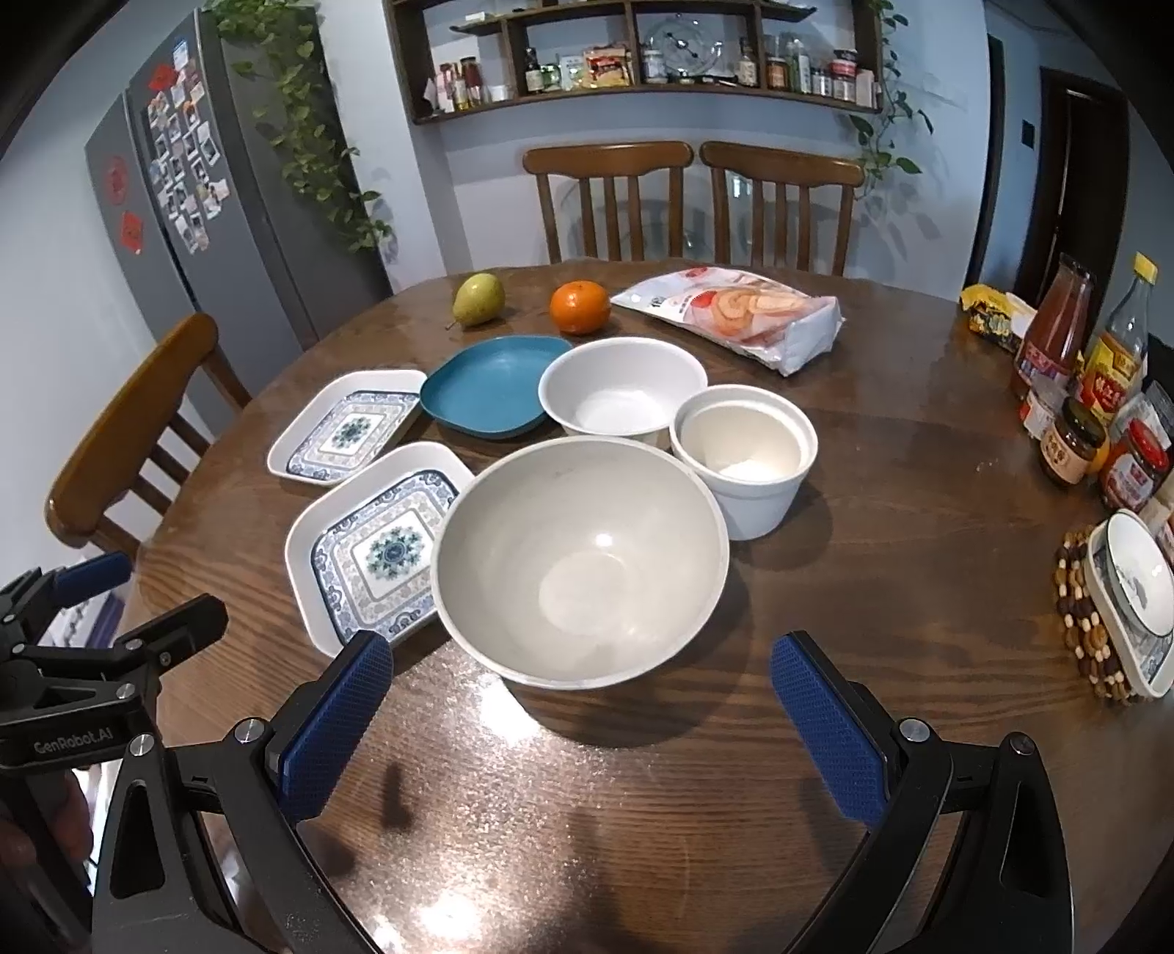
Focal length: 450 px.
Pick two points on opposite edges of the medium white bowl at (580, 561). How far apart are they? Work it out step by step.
Actual size ≈ 13.8 cm
Edge pixels: (432, 563), (728, 563)
Size in the image = 728 − 432 = 296 px
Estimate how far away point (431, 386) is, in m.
0.376
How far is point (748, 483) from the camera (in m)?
0.215
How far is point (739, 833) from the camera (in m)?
0.159
